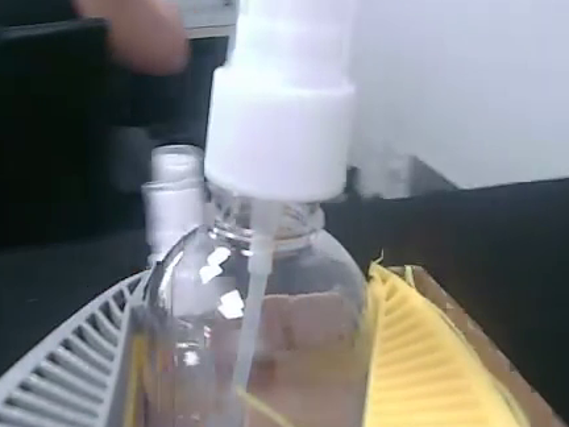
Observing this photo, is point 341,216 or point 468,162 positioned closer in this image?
point 341,216

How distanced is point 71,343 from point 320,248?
0.150 ft

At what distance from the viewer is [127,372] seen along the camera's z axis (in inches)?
3.97

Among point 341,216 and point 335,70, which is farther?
point 341,216

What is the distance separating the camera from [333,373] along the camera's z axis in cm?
10.7

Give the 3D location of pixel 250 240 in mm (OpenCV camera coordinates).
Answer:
(-6, 5, 103)

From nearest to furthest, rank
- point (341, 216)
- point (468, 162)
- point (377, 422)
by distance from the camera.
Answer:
1. point (377, 422)
2. point (341, 216)
3. point (468, 162)

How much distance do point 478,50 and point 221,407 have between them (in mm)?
1062

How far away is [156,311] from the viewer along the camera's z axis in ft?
0.363

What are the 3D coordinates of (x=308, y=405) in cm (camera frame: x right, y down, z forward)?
(0.4, 3.3, 10.6)

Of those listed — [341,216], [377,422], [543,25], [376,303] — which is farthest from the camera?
[543,25]

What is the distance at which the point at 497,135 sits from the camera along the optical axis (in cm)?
105.9

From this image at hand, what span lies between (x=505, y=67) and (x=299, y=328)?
1.004 m

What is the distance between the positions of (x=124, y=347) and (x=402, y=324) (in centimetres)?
4.9

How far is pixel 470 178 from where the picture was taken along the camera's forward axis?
1.166 meters

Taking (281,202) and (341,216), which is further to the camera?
(341,216)

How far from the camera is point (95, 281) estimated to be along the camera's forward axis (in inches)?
16.61

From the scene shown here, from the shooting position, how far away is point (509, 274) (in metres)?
0.438

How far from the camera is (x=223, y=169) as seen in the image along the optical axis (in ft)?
0.323

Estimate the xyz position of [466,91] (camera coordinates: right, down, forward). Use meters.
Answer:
(0.334, -0.225, 1.118)

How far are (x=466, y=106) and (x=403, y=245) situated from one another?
73.7 cm

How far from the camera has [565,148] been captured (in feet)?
2.995
